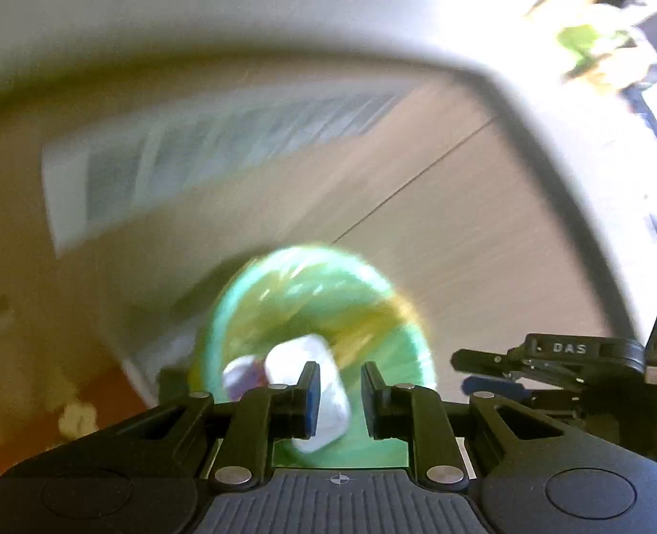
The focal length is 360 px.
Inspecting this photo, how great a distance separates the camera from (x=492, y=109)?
31.5 centimetres

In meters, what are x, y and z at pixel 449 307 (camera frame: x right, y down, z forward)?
(0.164, 0.054, 0.465)

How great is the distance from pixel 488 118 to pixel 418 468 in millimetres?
360

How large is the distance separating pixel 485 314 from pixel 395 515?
0.434 m

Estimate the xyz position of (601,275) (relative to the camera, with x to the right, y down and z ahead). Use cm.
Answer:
(29.8, 0.5, 31.0)

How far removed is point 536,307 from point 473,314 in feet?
0.290

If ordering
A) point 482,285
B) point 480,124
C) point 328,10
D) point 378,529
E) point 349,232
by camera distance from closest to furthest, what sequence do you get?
point 378,529 → point 328,10 → point 480,124 → point 482,285 → point 349,232

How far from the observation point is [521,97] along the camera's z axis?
0.932 feet

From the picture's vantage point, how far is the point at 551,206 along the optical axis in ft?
1.064

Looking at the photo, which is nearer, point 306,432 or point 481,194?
point 306,432

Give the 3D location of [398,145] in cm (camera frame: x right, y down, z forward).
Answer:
(8.1, -14.3, 39.7)

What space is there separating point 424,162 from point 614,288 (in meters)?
0.265

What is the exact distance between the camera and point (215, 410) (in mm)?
87

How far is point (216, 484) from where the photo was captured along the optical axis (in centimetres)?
5.6

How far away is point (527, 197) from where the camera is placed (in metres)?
0.339

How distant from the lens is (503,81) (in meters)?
0.287

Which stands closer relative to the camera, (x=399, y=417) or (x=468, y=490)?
(x=468, y=490)

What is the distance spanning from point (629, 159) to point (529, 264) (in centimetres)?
57.0

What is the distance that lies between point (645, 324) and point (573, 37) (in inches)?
21.64

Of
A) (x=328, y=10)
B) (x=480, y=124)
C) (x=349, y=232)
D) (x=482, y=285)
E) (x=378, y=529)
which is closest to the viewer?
(x=378, y=529)

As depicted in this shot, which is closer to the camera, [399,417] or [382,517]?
[382,517]

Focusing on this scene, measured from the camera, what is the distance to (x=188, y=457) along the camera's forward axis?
0.067 m

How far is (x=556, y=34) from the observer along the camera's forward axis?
1.539ft
